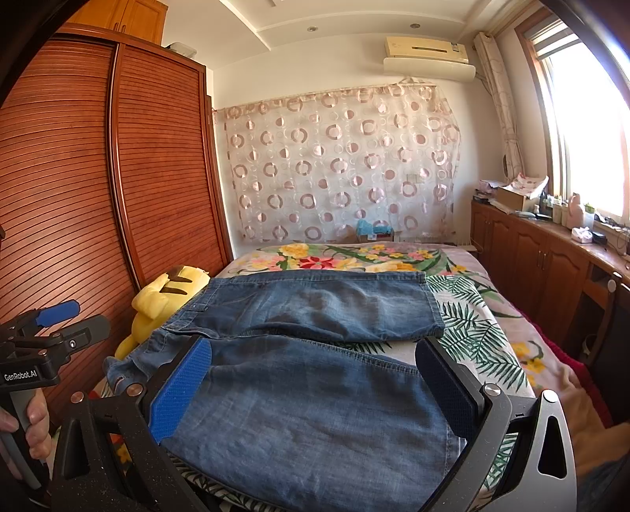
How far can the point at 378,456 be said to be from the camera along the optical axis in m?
0.15

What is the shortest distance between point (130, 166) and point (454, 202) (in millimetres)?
2316

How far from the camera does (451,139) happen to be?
5.464 feet

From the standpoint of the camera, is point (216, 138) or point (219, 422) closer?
point (219, 422)

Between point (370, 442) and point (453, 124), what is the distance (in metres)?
2.35

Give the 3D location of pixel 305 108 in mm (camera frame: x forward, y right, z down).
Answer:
(1886, -58, -1474)

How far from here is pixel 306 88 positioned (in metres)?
1.82

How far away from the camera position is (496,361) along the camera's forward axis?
21.9cm

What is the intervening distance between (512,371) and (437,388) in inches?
8.66

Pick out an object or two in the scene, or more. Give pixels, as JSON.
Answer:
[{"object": "wardrobe", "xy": [79, 196]}]

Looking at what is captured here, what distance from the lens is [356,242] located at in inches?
84.71

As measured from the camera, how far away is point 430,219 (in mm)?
1950

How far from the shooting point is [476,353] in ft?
0.79

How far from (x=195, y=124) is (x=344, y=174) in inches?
51.86

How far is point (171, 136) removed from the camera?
1012 mm

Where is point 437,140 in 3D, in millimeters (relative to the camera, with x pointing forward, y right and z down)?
(1704, 1079, -1129)

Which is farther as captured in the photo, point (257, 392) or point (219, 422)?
point (257, 392)

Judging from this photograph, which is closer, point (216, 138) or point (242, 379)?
point (242, 379)
